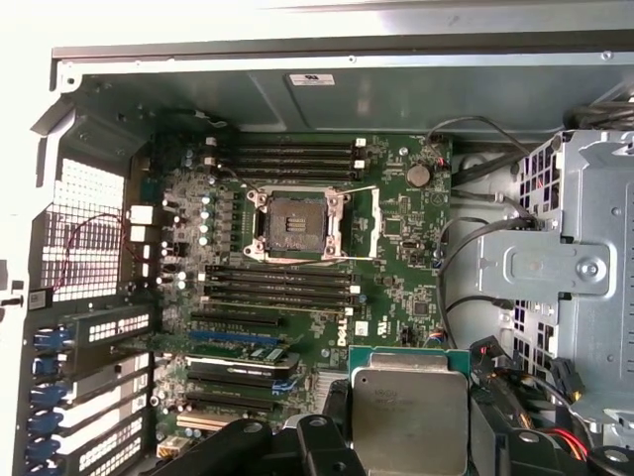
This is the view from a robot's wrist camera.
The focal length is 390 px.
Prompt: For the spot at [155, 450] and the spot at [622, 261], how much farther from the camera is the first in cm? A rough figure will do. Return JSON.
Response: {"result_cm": 14}

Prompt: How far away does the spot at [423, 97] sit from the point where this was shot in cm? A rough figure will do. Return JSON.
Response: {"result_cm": 29}

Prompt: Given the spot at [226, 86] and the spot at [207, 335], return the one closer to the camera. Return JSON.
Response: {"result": "spot at [226, 86]"}

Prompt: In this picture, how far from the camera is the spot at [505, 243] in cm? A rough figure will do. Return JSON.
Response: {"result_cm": 28}

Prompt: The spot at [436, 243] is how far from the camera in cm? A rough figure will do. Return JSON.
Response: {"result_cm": 36}

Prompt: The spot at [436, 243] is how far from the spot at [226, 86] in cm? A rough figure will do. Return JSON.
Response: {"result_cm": 23}

